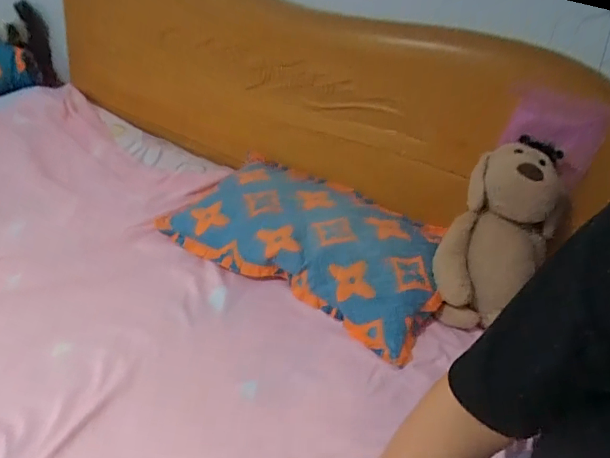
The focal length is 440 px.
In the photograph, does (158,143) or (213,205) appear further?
(158,143)

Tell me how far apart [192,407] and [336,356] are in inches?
12.36

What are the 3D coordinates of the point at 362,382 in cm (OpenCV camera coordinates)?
(11.8, 31.8, 91.6)

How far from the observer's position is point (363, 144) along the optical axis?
4.423ft

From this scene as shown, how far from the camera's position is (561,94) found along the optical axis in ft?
3.738

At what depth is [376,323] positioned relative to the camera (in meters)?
0.961

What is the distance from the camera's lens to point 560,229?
1044 millimetres

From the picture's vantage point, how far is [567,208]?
1029 millimetres

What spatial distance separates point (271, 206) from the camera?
1133mm

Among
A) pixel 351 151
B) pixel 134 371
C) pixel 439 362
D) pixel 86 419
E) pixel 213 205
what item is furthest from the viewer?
pixel 351 151

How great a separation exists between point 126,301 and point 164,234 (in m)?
0.223

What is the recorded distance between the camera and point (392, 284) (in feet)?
3.308

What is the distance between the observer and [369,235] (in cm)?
109.0

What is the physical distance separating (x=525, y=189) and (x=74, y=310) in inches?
38.44

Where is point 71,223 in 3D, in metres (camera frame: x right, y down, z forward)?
(-0.615, -0.014, 1.173)

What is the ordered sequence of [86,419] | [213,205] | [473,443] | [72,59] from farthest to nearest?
[72,59], [213,205], [86,419], [473,443]

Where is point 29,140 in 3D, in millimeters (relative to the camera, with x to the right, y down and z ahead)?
(-848, -272, 1372)

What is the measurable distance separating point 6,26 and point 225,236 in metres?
1.409

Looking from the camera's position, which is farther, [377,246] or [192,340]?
[377,246]

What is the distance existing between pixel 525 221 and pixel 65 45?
1733 millimetres

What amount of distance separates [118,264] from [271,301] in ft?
1.197

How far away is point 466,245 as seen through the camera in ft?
3.414

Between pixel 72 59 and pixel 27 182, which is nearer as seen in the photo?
pixel 27 182
